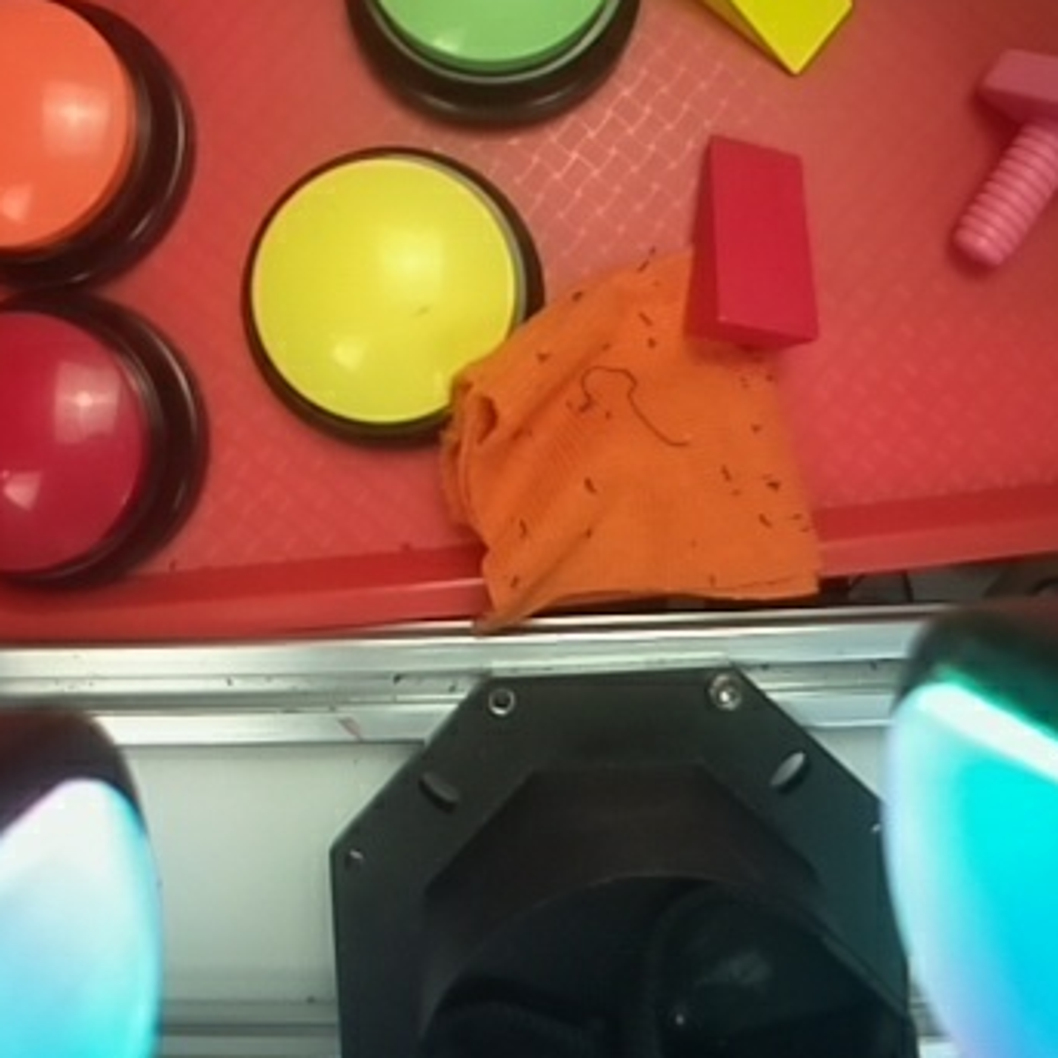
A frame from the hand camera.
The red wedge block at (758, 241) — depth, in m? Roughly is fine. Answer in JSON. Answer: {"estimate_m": 0.28}
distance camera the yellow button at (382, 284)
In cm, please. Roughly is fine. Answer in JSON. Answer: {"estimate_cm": 27}
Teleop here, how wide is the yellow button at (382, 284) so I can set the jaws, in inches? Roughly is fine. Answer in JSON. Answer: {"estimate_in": 3}
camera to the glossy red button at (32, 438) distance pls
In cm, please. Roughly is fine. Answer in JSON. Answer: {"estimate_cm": 26}
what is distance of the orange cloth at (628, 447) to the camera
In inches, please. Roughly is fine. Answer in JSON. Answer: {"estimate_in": 11}
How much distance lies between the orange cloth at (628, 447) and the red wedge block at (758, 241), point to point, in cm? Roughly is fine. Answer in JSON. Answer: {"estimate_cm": 7}
